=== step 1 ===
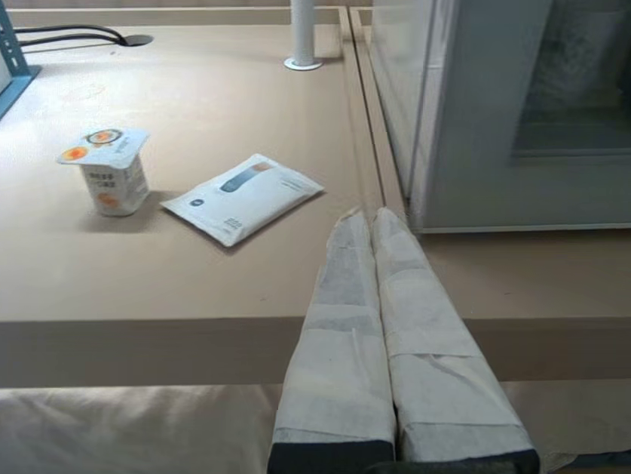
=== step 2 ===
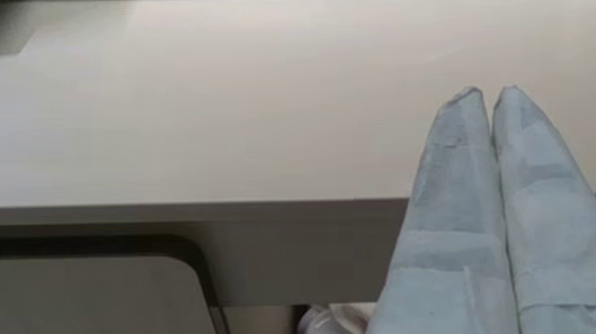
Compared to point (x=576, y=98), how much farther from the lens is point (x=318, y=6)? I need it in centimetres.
10.5 cm
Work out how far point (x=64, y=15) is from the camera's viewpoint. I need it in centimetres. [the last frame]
56.0 cm
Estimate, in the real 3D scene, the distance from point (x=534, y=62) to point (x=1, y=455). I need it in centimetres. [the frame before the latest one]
82.2 cm
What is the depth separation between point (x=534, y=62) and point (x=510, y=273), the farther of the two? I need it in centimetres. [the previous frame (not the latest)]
7.2 cm
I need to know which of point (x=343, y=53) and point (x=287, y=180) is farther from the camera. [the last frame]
point (x=343, y=53)
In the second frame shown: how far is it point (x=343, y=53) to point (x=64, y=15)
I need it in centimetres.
20.9 cm
